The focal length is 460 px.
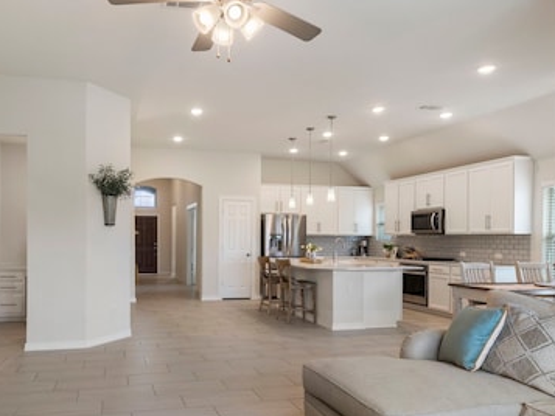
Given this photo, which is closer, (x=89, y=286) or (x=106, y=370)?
(x=106, y=370)

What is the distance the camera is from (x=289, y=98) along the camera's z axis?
19.0ft

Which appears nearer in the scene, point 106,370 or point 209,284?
point 106,370

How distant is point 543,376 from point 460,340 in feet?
1.38

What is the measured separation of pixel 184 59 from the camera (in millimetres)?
4384

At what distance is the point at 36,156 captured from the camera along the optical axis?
15.1 ft

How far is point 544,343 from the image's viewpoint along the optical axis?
2.47 m

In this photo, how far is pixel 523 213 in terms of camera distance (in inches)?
285

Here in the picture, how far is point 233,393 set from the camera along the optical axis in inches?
136

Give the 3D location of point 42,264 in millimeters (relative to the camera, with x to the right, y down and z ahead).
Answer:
(-2482, 596, 4533)

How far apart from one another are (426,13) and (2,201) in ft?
19.2

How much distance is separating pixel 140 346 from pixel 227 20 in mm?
3651

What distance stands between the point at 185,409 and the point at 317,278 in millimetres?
3862

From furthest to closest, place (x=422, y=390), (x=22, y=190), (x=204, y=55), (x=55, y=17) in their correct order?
(x=22, y=190) → (x=204, y=55) → (x=55, y=17) → (x=422, y=390)

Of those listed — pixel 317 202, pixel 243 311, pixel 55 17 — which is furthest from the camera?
pixel 317 202

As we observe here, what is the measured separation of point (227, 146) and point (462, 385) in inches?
270

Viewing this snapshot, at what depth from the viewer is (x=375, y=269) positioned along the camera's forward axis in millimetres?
6464

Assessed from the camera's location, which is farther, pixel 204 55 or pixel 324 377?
pixel 204 55

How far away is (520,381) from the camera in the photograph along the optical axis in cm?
243

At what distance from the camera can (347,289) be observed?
20.8 ft

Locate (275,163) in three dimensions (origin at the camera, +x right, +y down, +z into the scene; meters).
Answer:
(-0.09, -0.93, 10.11)

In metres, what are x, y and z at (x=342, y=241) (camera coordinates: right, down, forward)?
(1.40, 0.78, 10.54)

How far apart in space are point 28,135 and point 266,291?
4.59 metres
